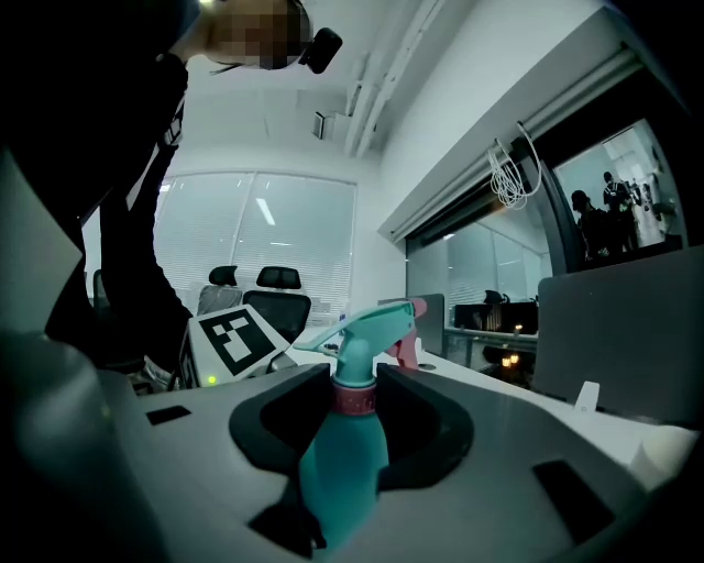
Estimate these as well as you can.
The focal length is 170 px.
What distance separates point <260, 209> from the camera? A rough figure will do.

1513mm

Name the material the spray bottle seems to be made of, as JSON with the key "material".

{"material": "plastic"}

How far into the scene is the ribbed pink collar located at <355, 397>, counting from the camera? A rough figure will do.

91mm

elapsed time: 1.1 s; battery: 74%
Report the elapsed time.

1.1 s

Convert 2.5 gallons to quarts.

10 quarts

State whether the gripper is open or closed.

Closed around the bottle

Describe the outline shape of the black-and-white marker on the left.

Square

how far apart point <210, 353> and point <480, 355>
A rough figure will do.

1549mm

